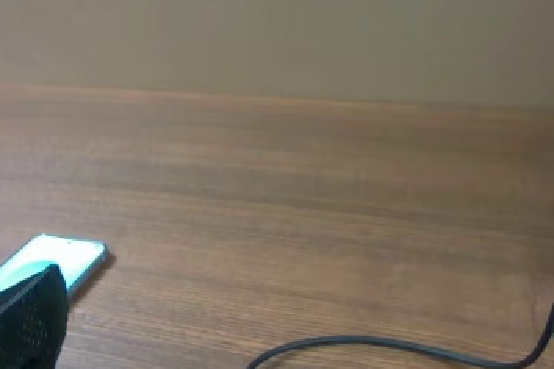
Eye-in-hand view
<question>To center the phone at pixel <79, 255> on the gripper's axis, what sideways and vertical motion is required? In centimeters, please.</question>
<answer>The gripper should go 17.7 centimeters left and 18.4 centimeters down.</answer>
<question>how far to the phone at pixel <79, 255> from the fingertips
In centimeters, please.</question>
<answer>I estimate 34.2 centimeters.</answer>
